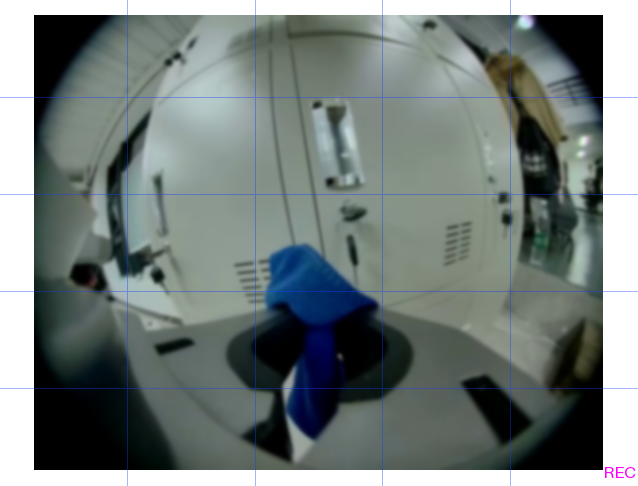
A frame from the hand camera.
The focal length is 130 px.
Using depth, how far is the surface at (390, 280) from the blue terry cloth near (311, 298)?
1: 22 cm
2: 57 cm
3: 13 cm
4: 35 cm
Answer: 3
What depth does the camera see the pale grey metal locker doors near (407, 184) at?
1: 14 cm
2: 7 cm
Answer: 1
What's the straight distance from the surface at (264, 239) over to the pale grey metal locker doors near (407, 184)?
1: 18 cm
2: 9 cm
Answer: 1
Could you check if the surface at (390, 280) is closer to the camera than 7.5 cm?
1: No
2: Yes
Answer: 1
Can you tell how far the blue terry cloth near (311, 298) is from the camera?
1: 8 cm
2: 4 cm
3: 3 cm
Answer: 1
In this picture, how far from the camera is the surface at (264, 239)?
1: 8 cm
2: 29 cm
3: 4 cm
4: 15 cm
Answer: 4
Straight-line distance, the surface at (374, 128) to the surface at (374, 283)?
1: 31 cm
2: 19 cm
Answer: 2
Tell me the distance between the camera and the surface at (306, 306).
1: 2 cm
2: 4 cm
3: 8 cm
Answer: 3
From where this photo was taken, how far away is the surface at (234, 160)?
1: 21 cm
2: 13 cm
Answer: 2
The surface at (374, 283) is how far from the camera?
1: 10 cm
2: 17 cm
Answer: 2
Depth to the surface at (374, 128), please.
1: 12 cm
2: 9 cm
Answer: 1
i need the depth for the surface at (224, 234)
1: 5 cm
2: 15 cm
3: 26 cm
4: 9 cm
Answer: 2
